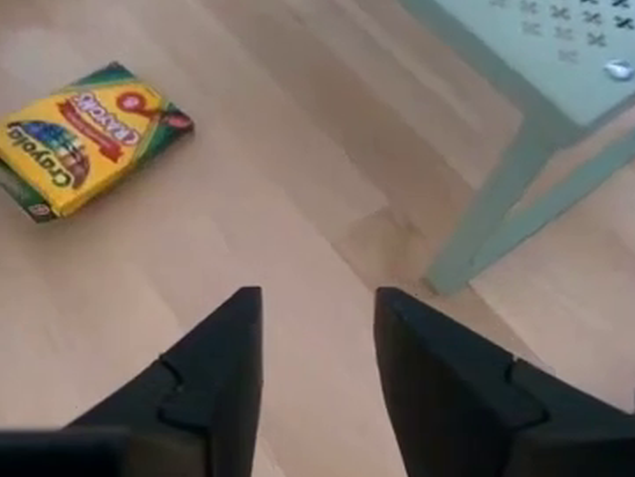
From where this photo was taken, how far away is point (435, 173)?
(A) 35.6 cm (B) 18.4 cm (C) 9.5 cm (D) 68.9 cm
A

Using depth, how far is point (479, 205) from point (628, 182)?
(A) 29.9 cm (B) 17.8 cm (C) 50.0 cm
B

Work out how far point (614, 377) is from the camera's viewpoint.
(A) 64.1 cm (B) 132.3 cm (C) 31.1 cm
C

Which has the lower depth value, point (628, 182) or point (416, 303)?
(A) point (628, 182) (B) point (416, 303)
B

Check whether the distance from the camera to point (11, 418) exceeds 14 cm.
(A) No (B) Yes
B

